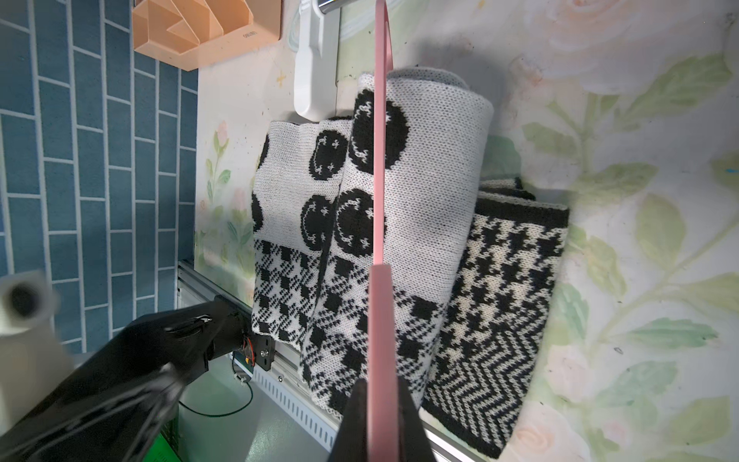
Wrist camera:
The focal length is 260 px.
Tell me if pixel (170, 120) is nearer to the camera than 340 mm. Return JSON.
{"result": false}
In this picture, how far from the camera is pixel (286, 443) (millimetres)? Return JSON.
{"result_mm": 445}
Please verify whether the lens is less than 330 mm from pixel (354, 156). Return JSON.
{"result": true}
depth from camera for pixel (631, 95)
Answer in millimetres. Return JSON.
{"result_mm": 190}
What depth does the camera see pixel (353, 168) at (millimetres)? Return JSON.
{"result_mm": 219}
How far is pixel (631, 95) away from pixel (194, 258) (millimetres)? Return JSON.
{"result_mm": 828}
